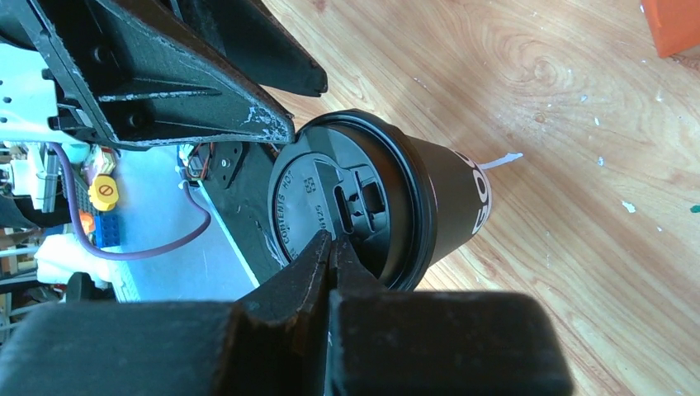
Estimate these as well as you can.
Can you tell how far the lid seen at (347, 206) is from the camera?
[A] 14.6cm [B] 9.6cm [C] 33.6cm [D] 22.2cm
A
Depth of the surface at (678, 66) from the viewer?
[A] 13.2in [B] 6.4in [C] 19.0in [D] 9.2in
B
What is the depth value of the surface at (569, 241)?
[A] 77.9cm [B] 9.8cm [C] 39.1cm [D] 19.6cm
D
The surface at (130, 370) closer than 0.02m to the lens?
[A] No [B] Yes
A
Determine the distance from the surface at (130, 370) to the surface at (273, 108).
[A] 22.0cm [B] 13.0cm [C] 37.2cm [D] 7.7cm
B
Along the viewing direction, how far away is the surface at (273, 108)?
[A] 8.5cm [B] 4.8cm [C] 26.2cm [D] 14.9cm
D
